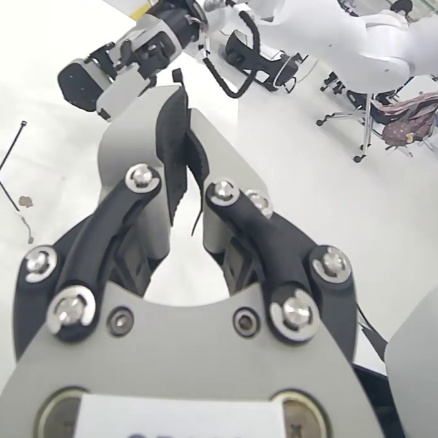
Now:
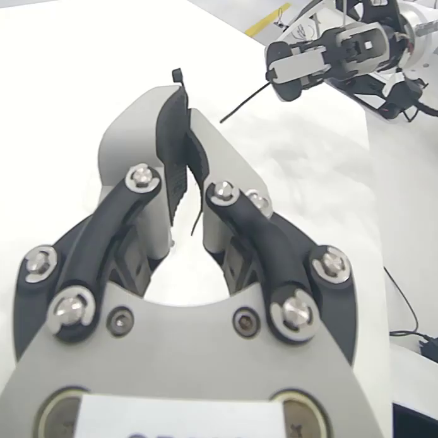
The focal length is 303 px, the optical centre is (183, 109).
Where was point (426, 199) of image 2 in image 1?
[299, 158]
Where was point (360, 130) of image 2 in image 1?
[229, 112]
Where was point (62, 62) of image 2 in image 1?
out of view
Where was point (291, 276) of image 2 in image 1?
on the gripper
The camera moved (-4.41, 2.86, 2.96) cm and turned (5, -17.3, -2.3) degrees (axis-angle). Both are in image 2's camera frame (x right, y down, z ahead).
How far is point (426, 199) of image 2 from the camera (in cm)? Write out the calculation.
In image 1: (299, 158)
Lens distortion: too large to triangulate
Depth: about 174.2 cm
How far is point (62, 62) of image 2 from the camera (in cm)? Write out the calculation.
In image 1: out of view, so can't triangulate
Depth: about 38.2 cm
